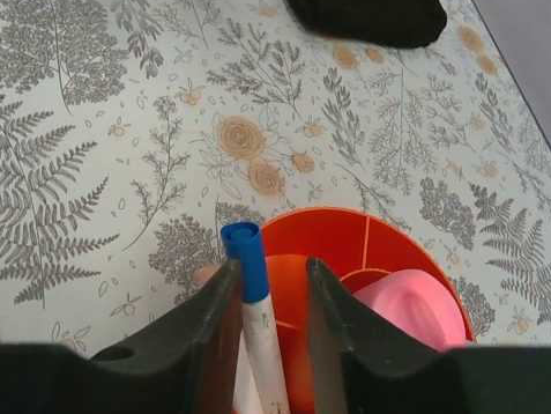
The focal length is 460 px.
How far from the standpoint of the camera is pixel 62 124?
32.0cm

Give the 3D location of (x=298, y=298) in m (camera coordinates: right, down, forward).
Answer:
(0.011, 0.045, 0.224)

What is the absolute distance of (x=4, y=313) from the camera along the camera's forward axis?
0.844 ft

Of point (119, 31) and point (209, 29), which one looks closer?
point (119, 31)

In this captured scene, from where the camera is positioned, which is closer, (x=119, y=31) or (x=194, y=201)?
(x=194, y=201)

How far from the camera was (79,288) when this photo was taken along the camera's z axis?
27.7cm

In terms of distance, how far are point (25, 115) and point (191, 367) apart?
30.6 centimetres

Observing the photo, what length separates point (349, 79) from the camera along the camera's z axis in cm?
44.3

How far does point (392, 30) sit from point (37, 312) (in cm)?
42.0

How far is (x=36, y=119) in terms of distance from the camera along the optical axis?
31.5 cm

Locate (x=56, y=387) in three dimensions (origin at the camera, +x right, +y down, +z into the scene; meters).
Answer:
(-0.016, 0.014, 0.034)

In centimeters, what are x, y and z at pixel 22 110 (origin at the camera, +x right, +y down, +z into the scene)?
(-17.6, -6.7, 31.4)

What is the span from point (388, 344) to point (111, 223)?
0.257 meters

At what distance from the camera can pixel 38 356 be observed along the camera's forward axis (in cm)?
3.4

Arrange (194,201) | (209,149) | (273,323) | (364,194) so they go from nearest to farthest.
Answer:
1. (273,323)
2. (194,201)
3. (209,149)
4. (364,194)

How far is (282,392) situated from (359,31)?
0.368 meters

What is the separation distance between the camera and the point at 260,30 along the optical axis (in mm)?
431

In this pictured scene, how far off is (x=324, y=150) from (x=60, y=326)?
9.52 inches

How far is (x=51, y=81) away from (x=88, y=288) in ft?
0.522

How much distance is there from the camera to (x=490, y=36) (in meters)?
0.591

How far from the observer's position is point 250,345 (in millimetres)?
198

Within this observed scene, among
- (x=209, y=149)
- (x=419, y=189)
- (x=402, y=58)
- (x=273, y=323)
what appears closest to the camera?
(x=273, y=323)
